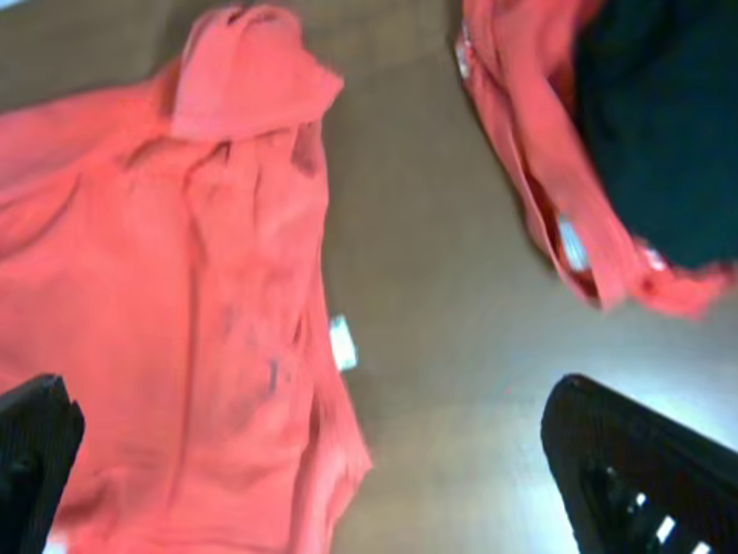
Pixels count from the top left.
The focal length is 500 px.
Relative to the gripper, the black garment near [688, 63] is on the right.
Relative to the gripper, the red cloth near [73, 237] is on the left.
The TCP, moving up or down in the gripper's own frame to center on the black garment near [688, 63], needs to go 6.4 cm up.
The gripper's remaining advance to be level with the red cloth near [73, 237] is 33.9 cm.
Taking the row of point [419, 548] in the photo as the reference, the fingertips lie above it.
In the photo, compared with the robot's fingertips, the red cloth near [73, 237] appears higher.
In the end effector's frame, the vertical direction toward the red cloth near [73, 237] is down.
